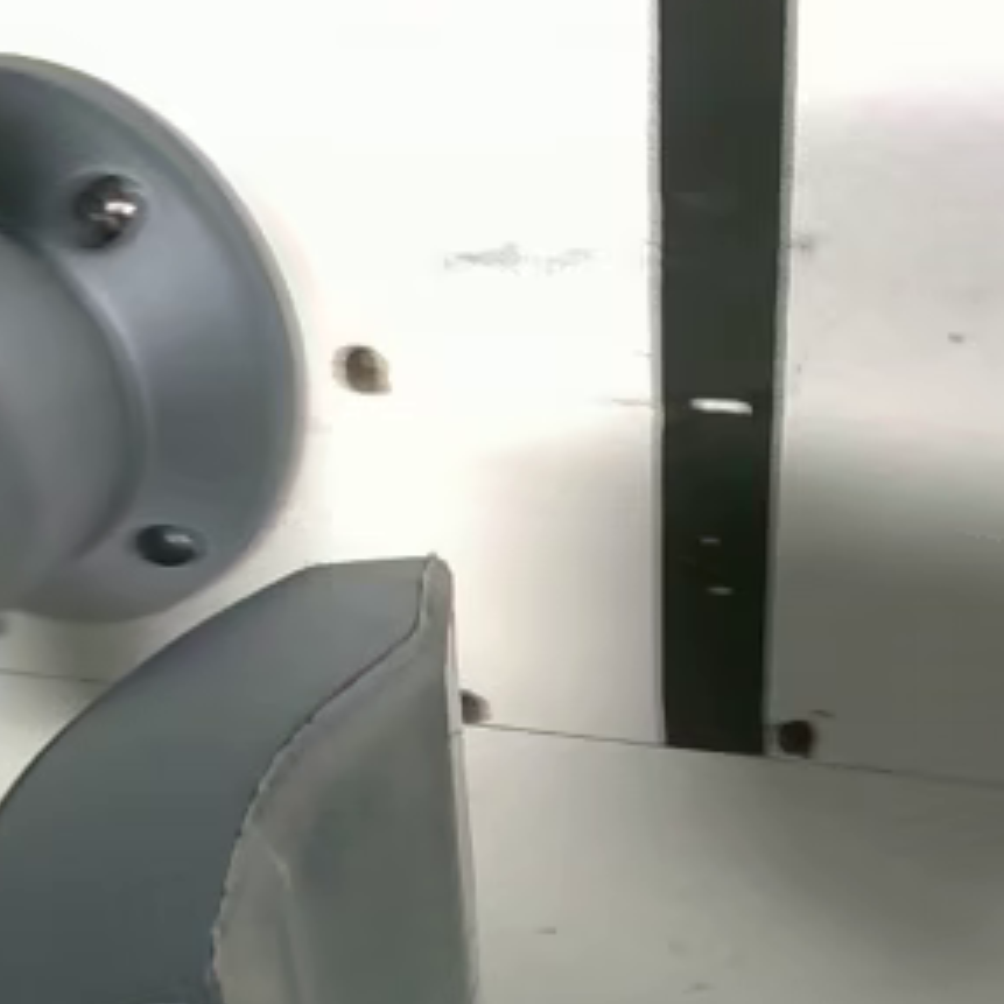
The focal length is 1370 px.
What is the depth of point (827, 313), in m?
0.212
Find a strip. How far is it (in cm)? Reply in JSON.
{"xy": [722, 313], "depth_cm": 21.7}
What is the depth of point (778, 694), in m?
0.250
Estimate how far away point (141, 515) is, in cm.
25.1
